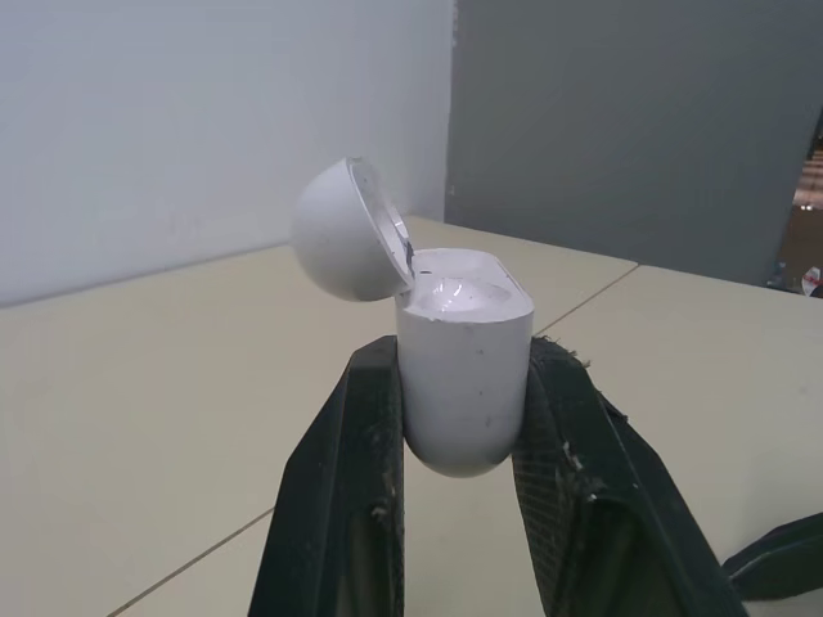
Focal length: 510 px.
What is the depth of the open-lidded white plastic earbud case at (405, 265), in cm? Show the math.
Real size ~ 4.9 cm
Edge pixels: (342, 159), (512, 443)
Size in pixels = sqrt((512 - 342)**2 + (443 - 159)**2) = 331 px
Depth = focal length * real size / size in pixels = 510 * 4.9 / 331 = 7.5 cm
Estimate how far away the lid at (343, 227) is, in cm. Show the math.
Real size ~ 2.0 cm
Edge pixels: (318, 176), (379, 298)
Size in pixels = sqrt((379 - 318)**2 + (298 - 176)**2) = 136 px
Depth = focal length * real size / size in pixels = 510 * 2.0 / 136 = 7.5 cm
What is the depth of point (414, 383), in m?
0.075
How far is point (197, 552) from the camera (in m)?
0.222
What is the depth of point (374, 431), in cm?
6.5
